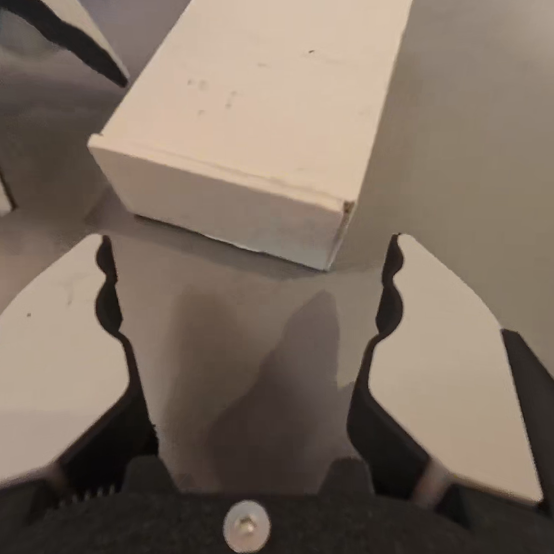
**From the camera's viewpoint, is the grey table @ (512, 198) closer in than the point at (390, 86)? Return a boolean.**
True

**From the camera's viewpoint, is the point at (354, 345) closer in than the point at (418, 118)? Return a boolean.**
True

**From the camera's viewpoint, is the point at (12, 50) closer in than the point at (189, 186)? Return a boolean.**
False

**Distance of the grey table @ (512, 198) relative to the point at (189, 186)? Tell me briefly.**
Roughly 16.6 centimeters.

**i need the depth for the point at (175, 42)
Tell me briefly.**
17.0 centimeters.

